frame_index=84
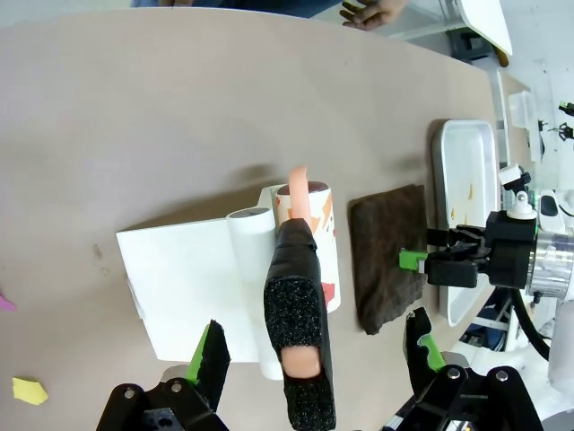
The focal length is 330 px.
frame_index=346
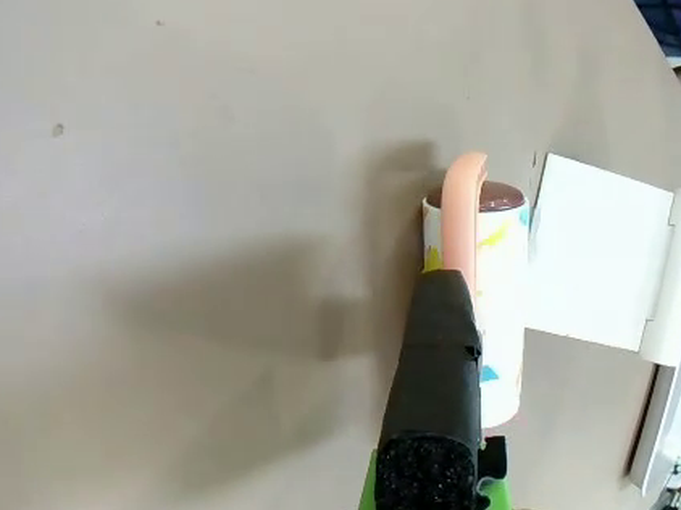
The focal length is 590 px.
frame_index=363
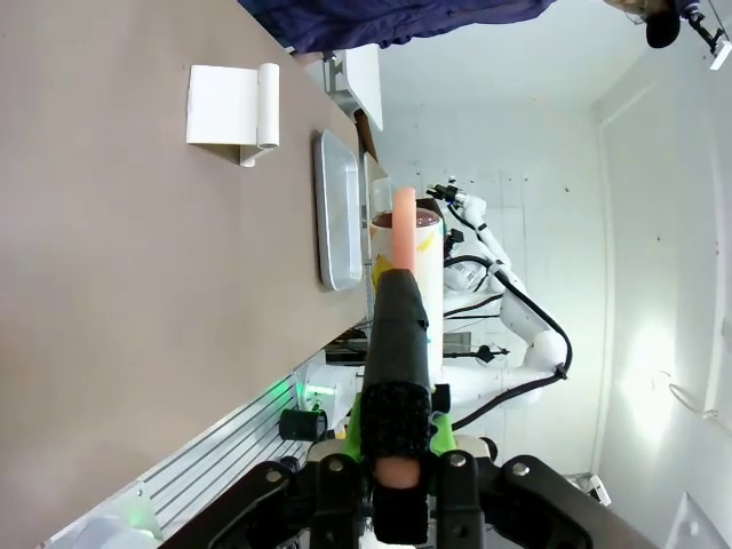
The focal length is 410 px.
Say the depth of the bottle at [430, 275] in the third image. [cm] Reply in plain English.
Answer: It's roughly 21.9 cm from the lens.
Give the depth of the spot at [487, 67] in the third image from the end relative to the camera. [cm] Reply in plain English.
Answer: About 263.0 cm.
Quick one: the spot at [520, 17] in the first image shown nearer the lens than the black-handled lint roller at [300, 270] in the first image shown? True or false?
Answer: false
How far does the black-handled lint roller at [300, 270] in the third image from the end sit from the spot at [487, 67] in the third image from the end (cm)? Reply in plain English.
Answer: Approximately 359.7 cm.
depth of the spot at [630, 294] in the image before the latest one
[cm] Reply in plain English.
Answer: Depth: 32.8 cm.
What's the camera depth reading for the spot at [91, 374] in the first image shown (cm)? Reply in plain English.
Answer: Depth: 19.0 cm.
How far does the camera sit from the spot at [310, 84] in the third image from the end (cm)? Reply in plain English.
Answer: That's 29.7 cm.
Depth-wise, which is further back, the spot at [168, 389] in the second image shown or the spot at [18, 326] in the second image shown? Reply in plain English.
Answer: I think the spot at [168, 389] in the second image shown.
